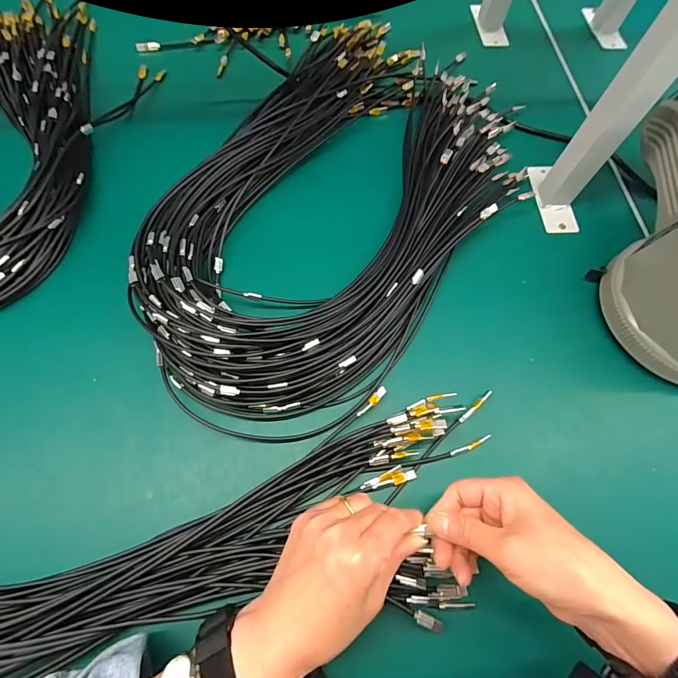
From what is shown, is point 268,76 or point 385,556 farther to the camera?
point 268,76

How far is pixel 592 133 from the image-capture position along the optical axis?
377 mm

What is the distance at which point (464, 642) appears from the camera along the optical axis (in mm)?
296

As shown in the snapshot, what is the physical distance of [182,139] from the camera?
0.521 m

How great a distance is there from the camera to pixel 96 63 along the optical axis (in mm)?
541

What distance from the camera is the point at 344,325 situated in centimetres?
36.1

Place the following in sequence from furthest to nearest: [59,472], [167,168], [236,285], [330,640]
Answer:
[167,168] > [236,285] > [59,472] > [330,640]

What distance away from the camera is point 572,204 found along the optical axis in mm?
472

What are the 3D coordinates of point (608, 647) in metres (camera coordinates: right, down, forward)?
(0.162, 0.185, 0.233)

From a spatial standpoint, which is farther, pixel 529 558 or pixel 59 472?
pixel 59 472

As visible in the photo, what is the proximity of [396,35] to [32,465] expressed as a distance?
69.5 cm

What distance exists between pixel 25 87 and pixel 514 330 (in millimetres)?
664

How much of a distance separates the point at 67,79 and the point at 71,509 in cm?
54.0

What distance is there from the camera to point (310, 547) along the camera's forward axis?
24.7 centimetres

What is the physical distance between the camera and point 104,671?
24.6cm

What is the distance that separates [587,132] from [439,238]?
0.569ft

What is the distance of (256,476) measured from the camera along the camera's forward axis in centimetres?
33.8

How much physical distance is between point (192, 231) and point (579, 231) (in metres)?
0.432

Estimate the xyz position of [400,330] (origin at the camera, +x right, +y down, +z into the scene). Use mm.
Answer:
(59, -8, 378)

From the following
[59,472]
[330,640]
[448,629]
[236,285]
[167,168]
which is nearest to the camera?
[330,640]

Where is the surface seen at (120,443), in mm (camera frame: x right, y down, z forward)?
(-195, 93, 346)

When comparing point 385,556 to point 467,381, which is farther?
point 467,381

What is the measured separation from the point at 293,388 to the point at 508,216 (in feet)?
1.049
